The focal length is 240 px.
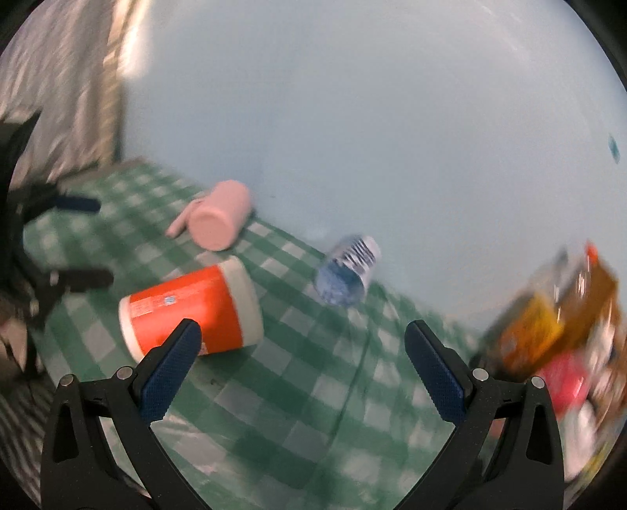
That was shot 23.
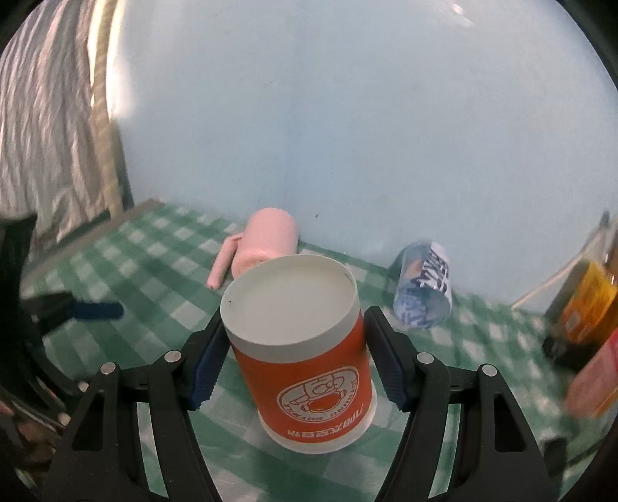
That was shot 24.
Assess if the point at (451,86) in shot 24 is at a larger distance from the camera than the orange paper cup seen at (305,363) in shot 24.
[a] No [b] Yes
[b] Yes
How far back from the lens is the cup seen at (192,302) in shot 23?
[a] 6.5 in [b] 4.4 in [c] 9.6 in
[a] 6.5 in
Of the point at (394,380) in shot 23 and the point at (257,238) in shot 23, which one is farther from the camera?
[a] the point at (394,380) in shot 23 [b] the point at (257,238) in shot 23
[b] the point at (257,238) in shot 23
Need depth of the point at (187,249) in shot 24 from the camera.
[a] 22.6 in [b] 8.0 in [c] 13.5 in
[c] 13.5 in
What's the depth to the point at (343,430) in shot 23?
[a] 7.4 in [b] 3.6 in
[a] 7.4 in
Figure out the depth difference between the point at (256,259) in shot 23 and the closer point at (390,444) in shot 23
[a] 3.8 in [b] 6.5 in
[b] 6.5 in
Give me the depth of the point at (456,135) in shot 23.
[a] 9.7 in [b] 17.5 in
[a] 9.7 in
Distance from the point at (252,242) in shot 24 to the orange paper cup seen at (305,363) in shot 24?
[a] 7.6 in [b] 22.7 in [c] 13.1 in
[a] 7.6 in
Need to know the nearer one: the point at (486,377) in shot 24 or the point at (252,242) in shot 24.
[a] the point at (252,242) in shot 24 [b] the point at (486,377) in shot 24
[b] the point at (486,377) in shot 24
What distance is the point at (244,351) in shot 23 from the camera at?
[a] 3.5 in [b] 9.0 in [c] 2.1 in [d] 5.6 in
[b] 9.0 in
